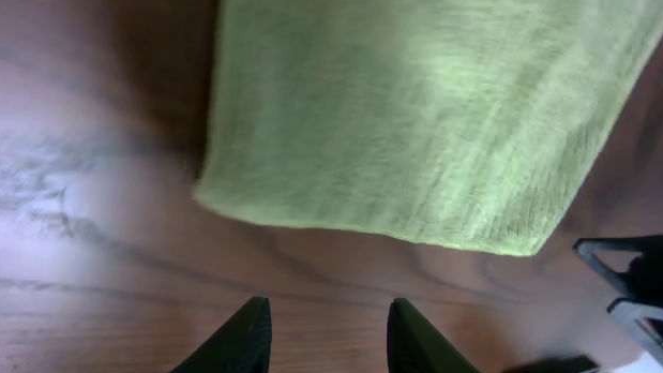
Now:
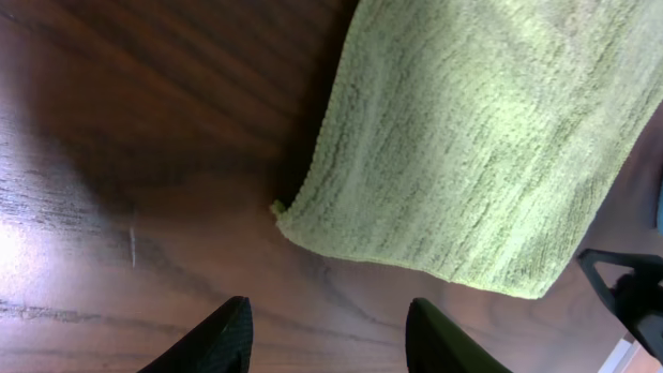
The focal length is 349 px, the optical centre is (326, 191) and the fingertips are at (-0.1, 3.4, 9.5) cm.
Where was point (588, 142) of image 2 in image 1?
[571, 86]
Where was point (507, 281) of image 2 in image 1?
[491, 239]
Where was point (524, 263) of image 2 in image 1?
[510, 220]
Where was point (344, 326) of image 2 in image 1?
[303, 289]
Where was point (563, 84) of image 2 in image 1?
[516, 28]
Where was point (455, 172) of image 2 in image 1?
[396, 133]
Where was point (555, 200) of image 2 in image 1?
[540, 152]
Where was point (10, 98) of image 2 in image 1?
out of view
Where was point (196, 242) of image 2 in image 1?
[126, 219]
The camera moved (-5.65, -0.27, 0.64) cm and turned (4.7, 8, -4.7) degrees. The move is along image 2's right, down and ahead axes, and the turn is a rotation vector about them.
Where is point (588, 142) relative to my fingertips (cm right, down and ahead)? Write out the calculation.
Same point in image 1: (571, 86)
Lens distortion: small
With the camera's turn undone = (571, 86) rotated by (-4.7, -8, 4.7) degrees = (507, 140)
Disparity in x = 507 - 588 = -81 px
Pixels from centre = 507 - 326 = 181 px
Depth = (focal length * move right - pixels from centre * move ahead) / disparity = (349 * (-5.65) - 181 * 0.64) / (-81) = (-1971.85 - 115.84) / (-81) = -2087.69 / (-81) = 25.8 cm
Right of the camera: about 19.7 cm
Down from the camera: about -3.7 cm
Offset = (right, down, depth) - fingertips = (19.7, -3.7, 25.8) - (-0.1, 3.4, 9.5) = (19.8, -7.1, 16.3) cm
Between the fingers? no
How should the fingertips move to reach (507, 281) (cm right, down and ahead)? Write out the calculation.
Same point in image 1: (491, 239)
Lens distortion: small
With the camera's turn undone = (491, 239) rotated by (-4.7, -8, 4.7) degrees = (431, 276)
Disparity in x = 431 - 507 = -76 px
Pixels from centre = 431 - 326 = 105 px
Depth = (focal length * move right - pixels from centre * move ahead) / disparity = (349 * (-5.65) - 105 * 0.64) / (-76) = (-1971.85 - 67.2) / (-76) = -2039.05 / (-76) = 26.8 cm
Right of the camera = (x - centre x) * depth / focal length = (507 - 326) * 26.8 / 349 = 13.9 cm
Down from the camera = (y - centre y) * depth / focal length = (281 - 191) * 26.8 / 349 = 6.9 cm
Offset = (right, down, depth) - fingertips = (13.9, 6.9, 26.8) - (-0.1, 3.4, 9.5) = (14.0, 3.5, 17.3) cm
Between the fingers? no
